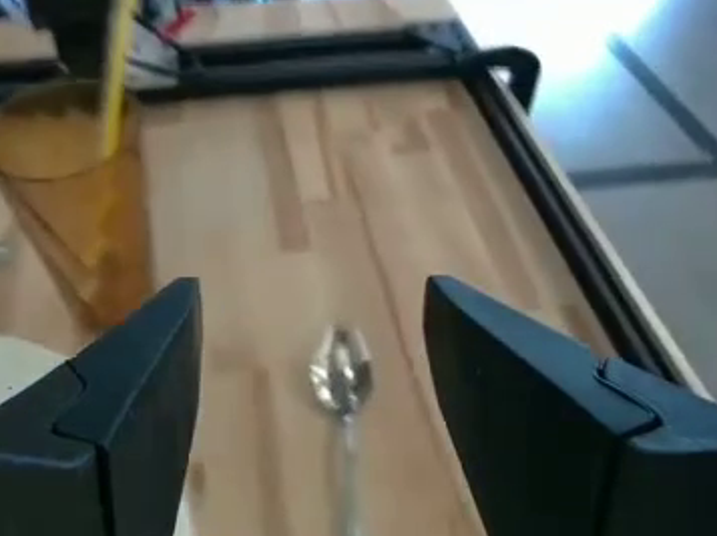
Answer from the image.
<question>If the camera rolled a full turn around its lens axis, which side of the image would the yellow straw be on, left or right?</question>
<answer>left</answer>
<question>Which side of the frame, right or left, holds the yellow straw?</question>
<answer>left</answer>
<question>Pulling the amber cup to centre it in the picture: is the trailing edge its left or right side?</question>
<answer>left</answer>
